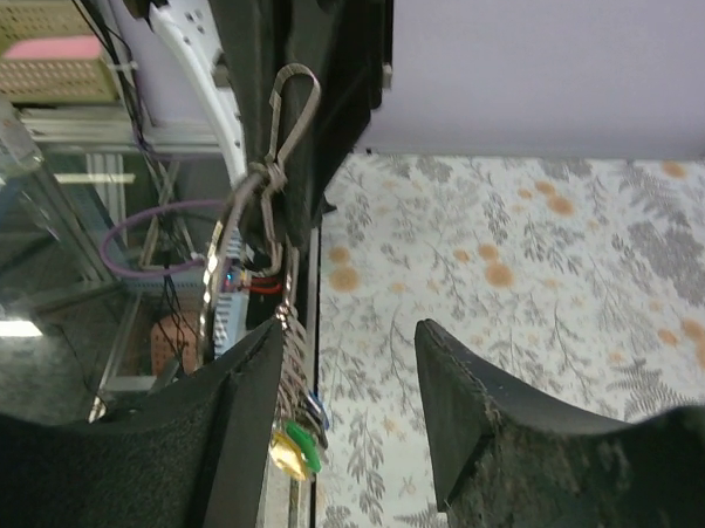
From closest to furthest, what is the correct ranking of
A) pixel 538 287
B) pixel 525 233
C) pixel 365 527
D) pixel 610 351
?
pixel 365 527
pixel 610 351
pixel 538 287
pixel 525 233

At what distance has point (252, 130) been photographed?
0.148 m

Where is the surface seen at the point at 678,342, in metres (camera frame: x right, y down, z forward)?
(0.391, 0.094, 0.543)

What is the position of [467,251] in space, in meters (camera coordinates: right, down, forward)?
(0.155, -0.017, 0.620)

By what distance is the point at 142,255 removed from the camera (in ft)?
1.962

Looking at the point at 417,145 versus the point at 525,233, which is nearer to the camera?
the point at 525,233

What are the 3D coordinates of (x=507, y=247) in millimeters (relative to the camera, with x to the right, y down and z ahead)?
(212, -22, 627)

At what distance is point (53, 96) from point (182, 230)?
39.5cm

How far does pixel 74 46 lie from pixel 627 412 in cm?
98.6

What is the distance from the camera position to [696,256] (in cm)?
63.1

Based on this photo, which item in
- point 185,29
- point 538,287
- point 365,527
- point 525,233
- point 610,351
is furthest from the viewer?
point 525,233

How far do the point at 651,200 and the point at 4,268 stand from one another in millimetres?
914

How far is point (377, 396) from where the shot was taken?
1.595ft

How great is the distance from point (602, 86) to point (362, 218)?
45.4 centimetres

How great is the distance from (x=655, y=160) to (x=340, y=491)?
2.396ft

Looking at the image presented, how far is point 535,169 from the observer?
735 mm

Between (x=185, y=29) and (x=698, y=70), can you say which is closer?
(x=185, y=29)

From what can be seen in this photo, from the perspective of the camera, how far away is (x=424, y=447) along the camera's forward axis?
454mm

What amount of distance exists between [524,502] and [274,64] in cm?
13.6

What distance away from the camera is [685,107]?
763mm

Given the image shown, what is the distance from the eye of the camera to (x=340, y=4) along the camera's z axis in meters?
0.141

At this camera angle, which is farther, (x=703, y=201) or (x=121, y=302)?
(x=703, y=201)

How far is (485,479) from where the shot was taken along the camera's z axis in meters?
0.074
